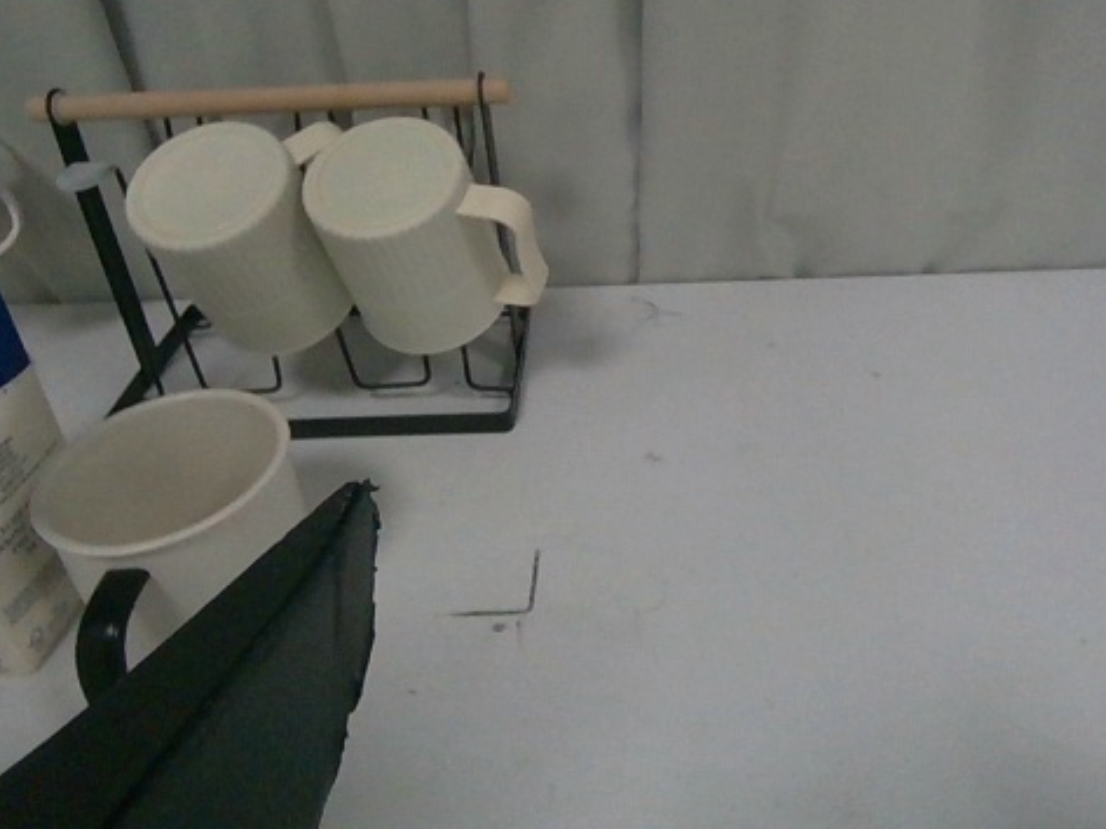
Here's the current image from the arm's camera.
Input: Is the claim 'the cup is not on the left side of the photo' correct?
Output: no
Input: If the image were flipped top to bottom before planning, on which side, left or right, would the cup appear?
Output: left
